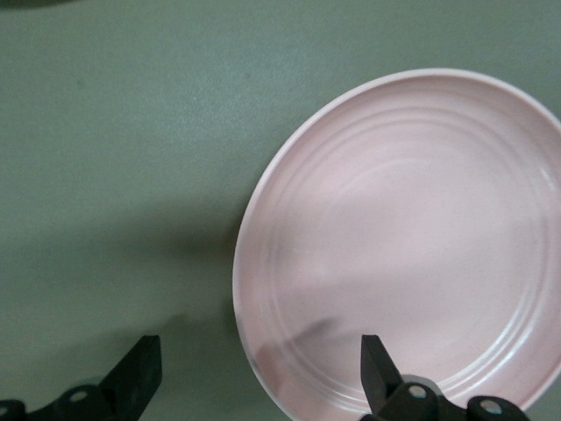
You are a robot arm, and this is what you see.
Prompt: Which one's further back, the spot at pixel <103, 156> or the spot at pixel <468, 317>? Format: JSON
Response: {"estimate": "spot at pixel <468, 317>"}

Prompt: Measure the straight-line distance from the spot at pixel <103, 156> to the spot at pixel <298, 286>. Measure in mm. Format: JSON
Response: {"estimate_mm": 114}

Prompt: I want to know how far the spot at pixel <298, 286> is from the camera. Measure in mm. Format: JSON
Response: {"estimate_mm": 176}

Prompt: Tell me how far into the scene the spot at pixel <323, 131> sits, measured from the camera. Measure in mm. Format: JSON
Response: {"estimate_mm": 158}

